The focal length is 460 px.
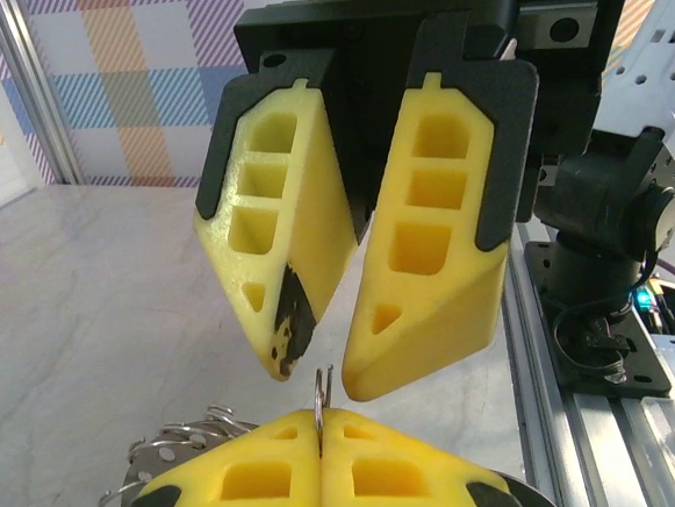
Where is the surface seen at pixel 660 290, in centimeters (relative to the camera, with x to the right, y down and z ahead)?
(28.4, 3.2, 40.9)

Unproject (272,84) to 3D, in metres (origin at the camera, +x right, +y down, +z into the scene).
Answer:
(-0.016, -0.041, 0.110)

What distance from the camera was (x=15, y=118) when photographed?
717 mm

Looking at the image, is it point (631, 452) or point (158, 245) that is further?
point (158, 245)

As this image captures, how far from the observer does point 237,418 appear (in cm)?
31.8

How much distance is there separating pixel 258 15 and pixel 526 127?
0.252 feet

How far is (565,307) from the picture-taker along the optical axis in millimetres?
373

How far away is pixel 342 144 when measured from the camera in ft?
0.404

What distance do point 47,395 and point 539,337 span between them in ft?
1.289

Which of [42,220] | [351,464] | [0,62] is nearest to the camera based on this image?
[351,464]

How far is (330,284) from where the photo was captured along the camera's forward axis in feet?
0.409

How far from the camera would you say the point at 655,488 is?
0.260 metres

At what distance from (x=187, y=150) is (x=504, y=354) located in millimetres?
606

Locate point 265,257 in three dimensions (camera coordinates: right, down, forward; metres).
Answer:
(-0.015, 0.001, 0.096)

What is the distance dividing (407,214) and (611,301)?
338mm

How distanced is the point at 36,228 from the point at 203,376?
421mm

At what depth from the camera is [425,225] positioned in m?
0.087

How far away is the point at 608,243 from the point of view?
1.059 ft

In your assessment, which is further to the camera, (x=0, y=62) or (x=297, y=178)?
(x=0, y=62)

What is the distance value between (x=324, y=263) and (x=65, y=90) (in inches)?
32.22

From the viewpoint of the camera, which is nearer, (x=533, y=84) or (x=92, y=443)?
(x=533, y=84)

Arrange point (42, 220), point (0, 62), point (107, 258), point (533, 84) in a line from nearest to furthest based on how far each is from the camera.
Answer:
point (533, 84) → point (107, 258) → point (42, 220) → point (0, 62)

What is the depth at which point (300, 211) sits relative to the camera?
100 millimetres
